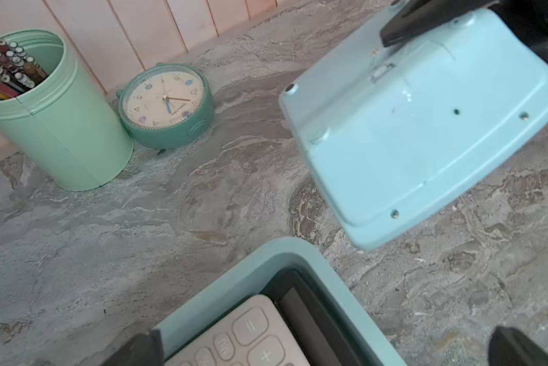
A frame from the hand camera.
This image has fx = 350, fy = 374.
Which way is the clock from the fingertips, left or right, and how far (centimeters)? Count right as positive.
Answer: -21.8
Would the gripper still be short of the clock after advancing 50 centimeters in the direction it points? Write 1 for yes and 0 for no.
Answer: 0
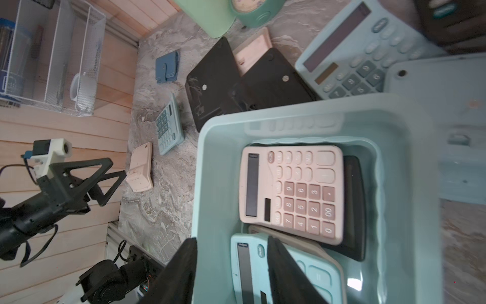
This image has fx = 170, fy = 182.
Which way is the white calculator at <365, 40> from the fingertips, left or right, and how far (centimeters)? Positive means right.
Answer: +18.1
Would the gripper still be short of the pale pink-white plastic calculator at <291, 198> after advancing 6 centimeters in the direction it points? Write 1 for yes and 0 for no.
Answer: 1
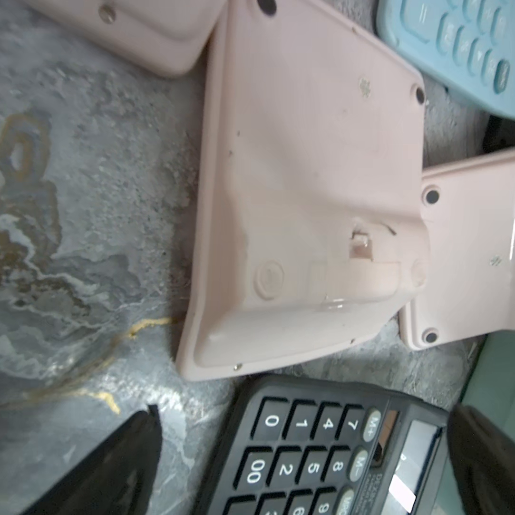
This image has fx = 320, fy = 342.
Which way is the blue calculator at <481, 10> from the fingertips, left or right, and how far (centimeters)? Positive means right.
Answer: +9.4
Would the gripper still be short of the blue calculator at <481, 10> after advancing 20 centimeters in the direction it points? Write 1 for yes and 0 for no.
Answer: 0
